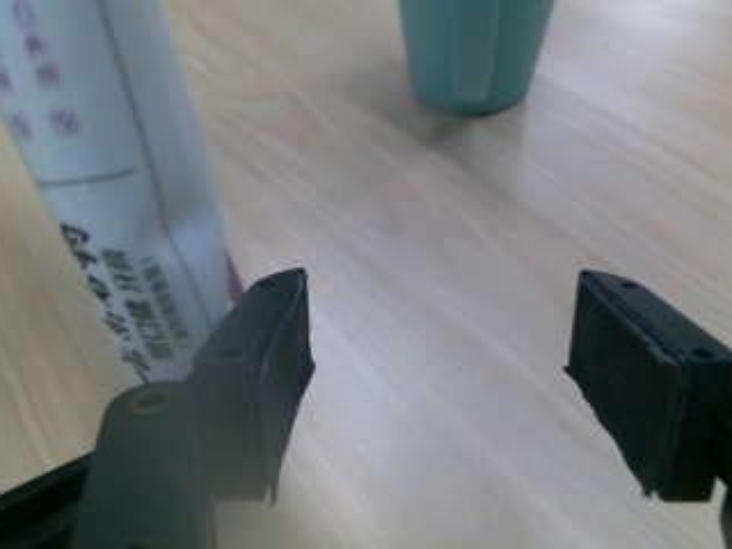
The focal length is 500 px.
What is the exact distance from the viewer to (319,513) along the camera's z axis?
154 millimetres

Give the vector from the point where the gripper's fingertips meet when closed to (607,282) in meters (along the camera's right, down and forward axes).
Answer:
(0.029, -0.005, -0.022)

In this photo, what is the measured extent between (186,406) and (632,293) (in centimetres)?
7.5

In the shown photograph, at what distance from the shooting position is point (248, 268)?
0.22 meters

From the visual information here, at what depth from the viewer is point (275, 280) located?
9.8 cm

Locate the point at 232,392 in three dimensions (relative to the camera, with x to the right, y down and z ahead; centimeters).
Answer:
(-1.8, 1.6, 7.0)

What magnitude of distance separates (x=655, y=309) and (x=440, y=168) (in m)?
0.17

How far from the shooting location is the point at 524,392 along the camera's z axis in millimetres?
169

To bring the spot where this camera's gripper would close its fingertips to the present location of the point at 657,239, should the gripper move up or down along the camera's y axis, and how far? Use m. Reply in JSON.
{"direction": "up", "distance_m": 0.021}

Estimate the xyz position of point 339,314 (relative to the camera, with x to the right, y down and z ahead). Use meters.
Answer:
(-0.010, 0.016, 0.197)

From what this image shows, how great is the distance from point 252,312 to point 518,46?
204 millimetres

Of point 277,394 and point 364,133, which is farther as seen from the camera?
point 364,133

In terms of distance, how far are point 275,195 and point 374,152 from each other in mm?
54

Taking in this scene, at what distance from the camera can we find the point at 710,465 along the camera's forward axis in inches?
2.75

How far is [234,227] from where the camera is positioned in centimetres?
23.2

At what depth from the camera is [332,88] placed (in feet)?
0.96

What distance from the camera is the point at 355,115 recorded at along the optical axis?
273mm

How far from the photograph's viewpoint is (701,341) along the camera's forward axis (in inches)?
2.75

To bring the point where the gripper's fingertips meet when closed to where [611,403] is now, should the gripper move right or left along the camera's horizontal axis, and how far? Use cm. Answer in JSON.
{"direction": "right", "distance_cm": 2.8}

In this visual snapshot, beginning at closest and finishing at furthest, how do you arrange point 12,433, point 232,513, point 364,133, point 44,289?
point 232,513, point 12,433, point 44,289, point 364,133

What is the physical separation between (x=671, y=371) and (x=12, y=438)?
0.21m

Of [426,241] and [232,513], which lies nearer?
[232,513]

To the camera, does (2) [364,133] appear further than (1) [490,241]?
Yes

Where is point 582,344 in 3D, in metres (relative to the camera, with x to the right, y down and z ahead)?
(0.043, 0.014, 0.095)

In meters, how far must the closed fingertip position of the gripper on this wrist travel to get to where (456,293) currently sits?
0.09

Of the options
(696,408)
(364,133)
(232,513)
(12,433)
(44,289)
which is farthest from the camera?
(364,133)

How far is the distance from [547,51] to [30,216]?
0.972 ft
